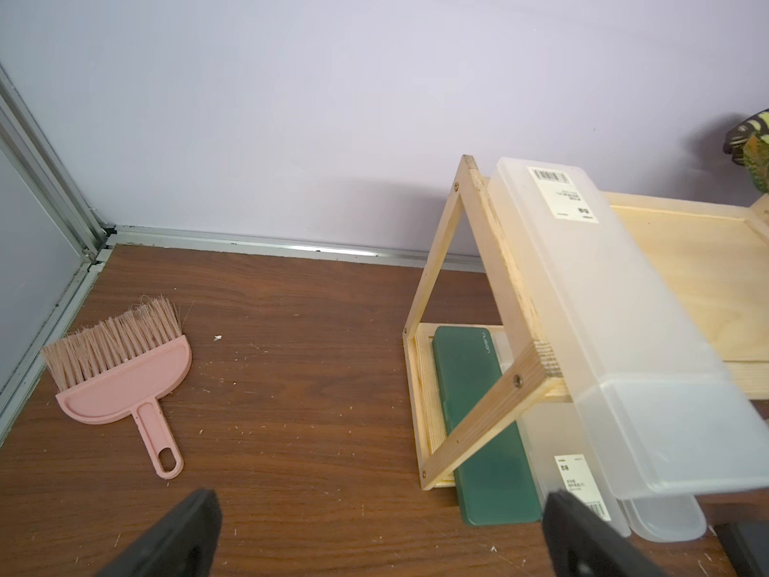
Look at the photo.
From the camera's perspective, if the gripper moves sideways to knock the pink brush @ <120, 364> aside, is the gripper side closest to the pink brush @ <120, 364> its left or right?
Left
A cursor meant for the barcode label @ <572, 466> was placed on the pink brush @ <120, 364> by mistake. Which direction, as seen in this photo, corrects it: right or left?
Right
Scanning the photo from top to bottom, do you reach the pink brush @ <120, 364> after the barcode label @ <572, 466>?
No
